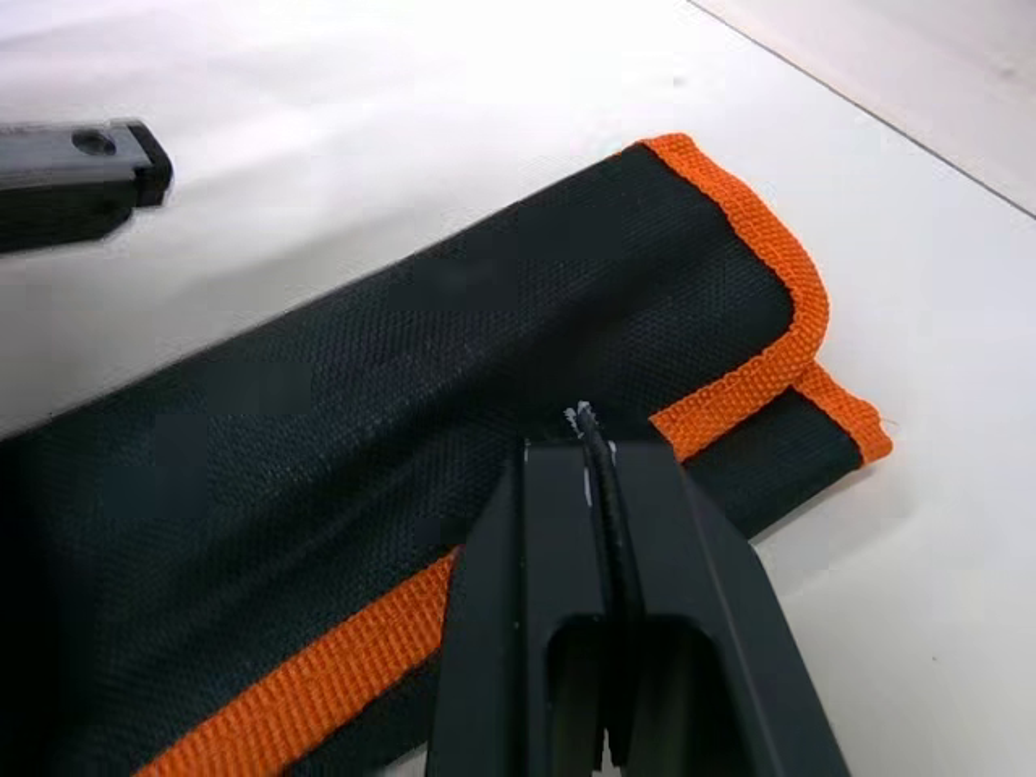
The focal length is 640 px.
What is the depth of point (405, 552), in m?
0.090
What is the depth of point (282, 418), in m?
0.097
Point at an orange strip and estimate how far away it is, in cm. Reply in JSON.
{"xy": [853, 413], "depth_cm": 10.9}
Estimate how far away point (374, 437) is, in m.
0.094
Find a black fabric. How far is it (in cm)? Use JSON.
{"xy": [206, 517], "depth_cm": 9.0}
